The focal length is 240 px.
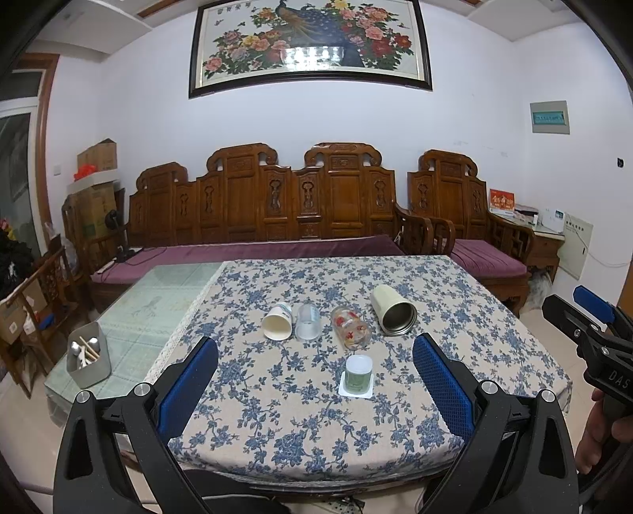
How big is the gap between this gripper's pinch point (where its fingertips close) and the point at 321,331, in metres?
0.459

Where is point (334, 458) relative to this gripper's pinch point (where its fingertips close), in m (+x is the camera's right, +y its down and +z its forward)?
(0.027, 0.248, 0.149)

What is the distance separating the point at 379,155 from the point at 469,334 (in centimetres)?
135.9

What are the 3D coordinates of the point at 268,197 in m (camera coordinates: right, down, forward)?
(-0.324, -0.482, 1.569)

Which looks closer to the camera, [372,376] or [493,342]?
[372,376]

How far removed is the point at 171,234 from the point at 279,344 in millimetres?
1550

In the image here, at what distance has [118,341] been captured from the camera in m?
0.496

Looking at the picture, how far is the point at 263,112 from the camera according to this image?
1.415m

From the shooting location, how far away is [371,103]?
1380 millimetres

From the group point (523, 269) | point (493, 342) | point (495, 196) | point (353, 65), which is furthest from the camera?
point (495, 196)

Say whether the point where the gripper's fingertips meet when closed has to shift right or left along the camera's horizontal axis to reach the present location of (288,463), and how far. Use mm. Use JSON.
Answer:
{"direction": "left", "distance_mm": 41}

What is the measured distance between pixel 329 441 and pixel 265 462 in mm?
106

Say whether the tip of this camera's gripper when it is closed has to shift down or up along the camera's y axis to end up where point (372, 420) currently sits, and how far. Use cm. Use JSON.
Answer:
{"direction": "down", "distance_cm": 21.9}

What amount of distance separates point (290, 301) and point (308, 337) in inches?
6.97

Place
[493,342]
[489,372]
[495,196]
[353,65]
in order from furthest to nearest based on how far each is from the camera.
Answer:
[495,196] → [353,65] → [493,342] → [489,372]

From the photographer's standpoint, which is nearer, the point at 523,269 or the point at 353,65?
the point at 523,269

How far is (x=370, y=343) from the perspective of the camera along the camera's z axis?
0.523 meters

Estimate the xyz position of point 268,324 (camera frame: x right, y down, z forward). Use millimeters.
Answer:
(-108, 127, 536)

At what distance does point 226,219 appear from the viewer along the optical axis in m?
1.596

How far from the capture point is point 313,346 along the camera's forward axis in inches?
20.68

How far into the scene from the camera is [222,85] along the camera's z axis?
1.302m

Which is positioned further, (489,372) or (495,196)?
(495,196)

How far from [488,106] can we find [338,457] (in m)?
2.364

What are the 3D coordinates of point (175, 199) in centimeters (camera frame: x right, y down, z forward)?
(-106.7, -52.8, 157.0)

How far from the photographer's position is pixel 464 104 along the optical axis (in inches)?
51.58

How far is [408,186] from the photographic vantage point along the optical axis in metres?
1.566

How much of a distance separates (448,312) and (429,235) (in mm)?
527
